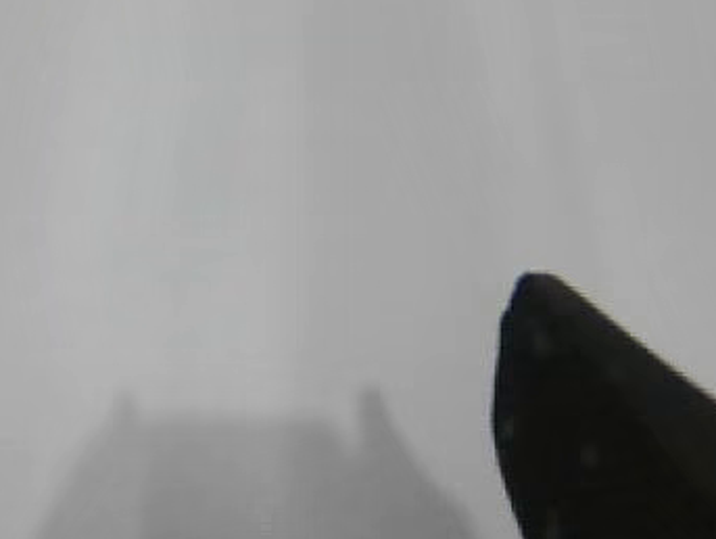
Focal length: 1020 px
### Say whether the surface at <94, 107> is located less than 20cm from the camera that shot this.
no

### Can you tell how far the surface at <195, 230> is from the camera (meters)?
From where the picture was taken, the surface at <195, 230> is about 0.312m away.

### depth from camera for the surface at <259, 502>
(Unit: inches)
Measured from the camera, the surface at <259, 502> is 10.9in away.

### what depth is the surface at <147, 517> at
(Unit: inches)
The z-distance from the camera to the surface at <147, 517> is 10.7in.

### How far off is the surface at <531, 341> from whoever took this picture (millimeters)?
The distance between the lens and the surface at <531, 341> is 111mm.

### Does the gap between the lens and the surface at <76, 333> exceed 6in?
yes

